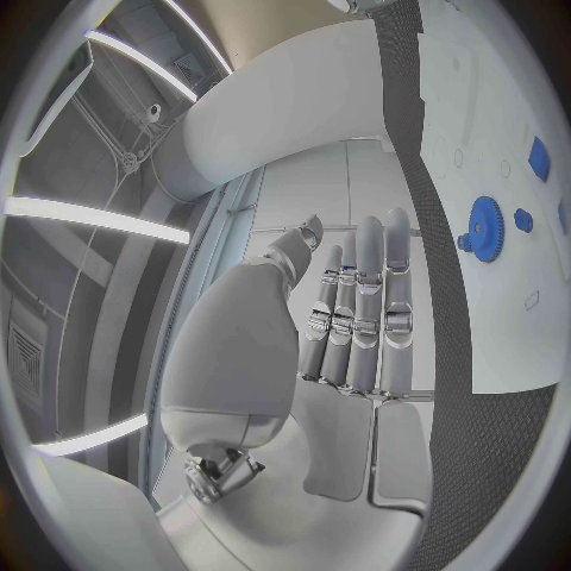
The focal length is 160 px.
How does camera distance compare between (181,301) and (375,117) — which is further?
(181,301)

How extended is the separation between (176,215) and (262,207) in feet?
3.751

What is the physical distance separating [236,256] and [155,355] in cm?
118.4

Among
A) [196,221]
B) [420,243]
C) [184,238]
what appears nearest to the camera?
[420,243]

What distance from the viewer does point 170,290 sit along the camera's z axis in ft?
4.147

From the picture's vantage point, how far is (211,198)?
188.6 cm

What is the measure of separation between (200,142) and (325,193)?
122.2 cm

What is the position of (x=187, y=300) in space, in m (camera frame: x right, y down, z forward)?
(-1.040, 0.111, 1.474)

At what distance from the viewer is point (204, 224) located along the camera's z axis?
1794 mm

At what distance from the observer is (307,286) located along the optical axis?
1.008 m

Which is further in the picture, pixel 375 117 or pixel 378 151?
pixel 378 151

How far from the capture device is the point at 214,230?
1988 millimetres

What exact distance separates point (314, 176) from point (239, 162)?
754mm

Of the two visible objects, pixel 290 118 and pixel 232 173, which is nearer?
pixel 290 118

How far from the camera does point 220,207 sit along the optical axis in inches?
83.10

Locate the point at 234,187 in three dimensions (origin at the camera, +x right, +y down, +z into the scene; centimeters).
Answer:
(-86.8, -129.0, 235.5)

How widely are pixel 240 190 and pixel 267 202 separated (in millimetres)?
1268

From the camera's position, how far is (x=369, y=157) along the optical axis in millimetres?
1236

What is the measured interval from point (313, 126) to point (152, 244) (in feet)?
5.649

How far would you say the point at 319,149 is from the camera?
150.7 cm

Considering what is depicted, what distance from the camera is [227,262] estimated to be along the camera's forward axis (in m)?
1.846

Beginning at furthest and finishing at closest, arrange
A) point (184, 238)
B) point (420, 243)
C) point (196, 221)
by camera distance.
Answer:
point (196, 221), point (184, 238), point (420, 243)

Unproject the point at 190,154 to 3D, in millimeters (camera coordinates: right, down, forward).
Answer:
(-965, -1051, 1227)
